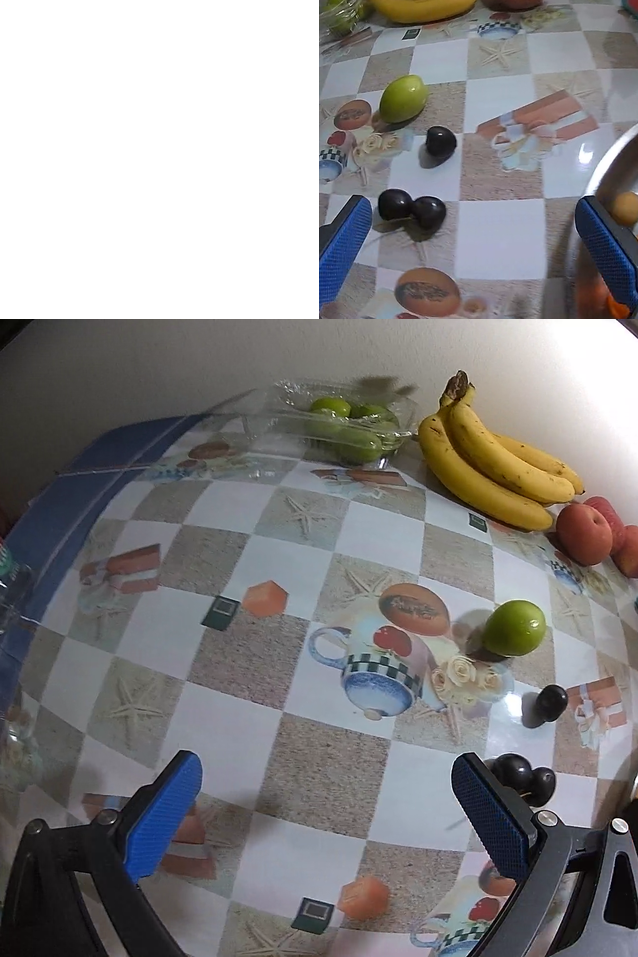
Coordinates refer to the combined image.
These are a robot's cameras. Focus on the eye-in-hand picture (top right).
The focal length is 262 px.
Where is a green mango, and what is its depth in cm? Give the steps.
Pixel: (404, 98)
Opposite edges: (389, 83), (415, 116)
Apparent span = √((415 - 389)² + (116 - 83)²) = 42 px
True span ≈ 4.0 cm
Depth = focal length × true span / apparent span = 262 × 4.0 / 42 = 25.0 cm
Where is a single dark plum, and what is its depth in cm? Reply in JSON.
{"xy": [441, 143], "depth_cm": 21.0}
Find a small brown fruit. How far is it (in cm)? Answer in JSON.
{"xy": [626, 207], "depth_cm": 15.2}
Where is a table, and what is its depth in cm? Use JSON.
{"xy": [558, 55], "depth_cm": 25.7}
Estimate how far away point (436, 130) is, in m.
0.212
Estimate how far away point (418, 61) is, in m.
0.292
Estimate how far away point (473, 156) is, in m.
0.221
